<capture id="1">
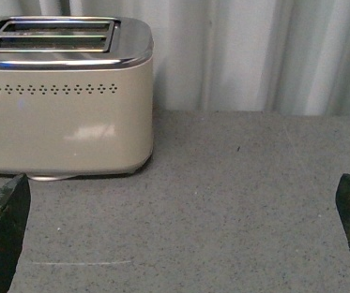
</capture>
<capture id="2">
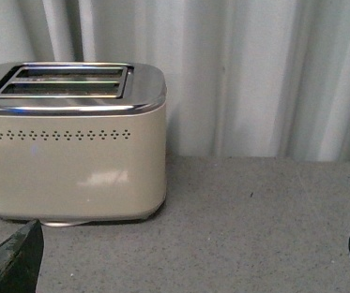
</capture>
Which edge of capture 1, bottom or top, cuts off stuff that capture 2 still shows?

Top

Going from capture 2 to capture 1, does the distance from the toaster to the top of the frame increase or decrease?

Decrease

